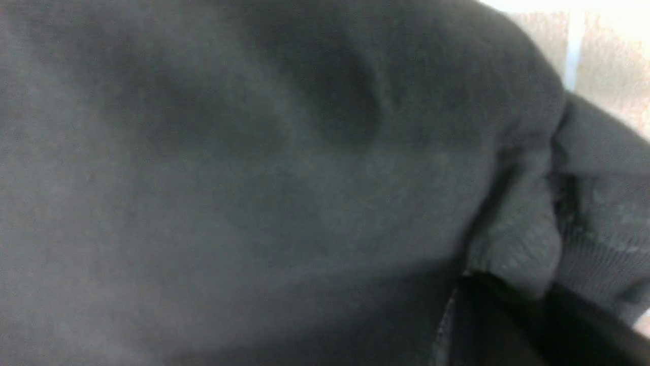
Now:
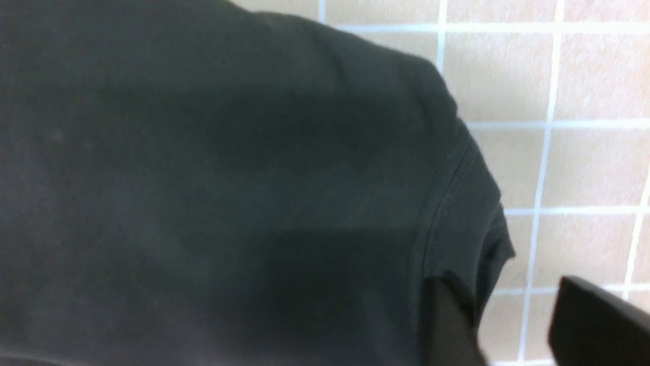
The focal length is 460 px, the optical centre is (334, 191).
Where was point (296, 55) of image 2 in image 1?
out of view
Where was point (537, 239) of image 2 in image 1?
out of view
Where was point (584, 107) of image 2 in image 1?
out of view
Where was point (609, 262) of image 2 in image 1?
out of view
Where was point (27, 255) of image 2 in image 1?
out of view
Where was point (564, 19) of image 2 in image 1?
out of view
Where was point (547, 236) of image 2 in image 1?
out of view
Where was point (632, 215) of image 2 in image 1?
out of view
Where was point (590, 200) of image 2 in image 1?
out of view
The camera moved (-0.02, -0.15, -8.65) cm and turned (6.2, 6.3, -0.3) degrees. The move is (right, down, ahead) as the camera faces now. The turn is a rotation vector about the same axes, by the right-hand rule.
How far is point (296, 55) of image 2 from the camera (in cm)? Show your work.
In image 1: out of view, so can't triangulate
Depth ≈ 19.2 cm
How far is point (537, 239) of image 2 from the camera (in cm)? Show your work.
In image 1: out of view, so can't triangulate
Depth ≈ 20.4 cm
